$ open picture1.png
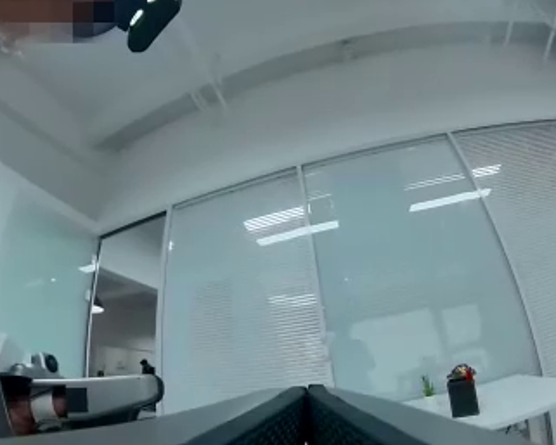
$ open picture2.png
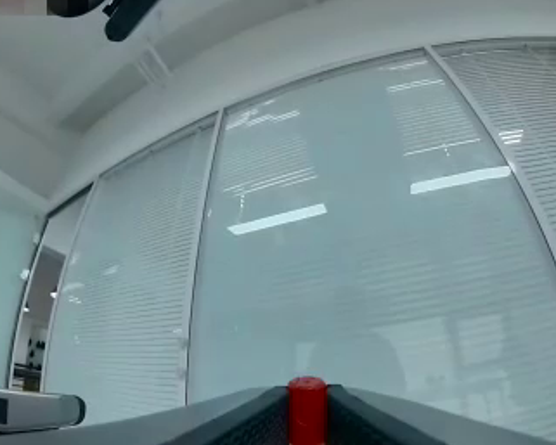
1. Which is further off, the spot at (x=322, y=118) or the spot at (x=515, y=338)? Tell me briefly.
Farther: the spot at (x=322, y=118)
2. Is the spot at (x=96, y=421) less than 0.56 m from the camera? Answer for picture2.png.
no
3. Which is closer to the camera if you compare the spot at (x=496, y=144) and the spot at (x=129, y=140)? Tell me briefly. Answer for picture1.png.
The spot at (x=496, y=144), I think.
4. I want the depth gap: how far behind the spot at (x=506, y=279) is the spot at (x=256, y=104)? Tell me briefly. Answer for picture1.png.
1.28 m.
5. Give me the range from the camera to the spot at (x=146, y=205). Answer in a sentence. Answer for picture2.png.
I'd estimate 1.26 m.
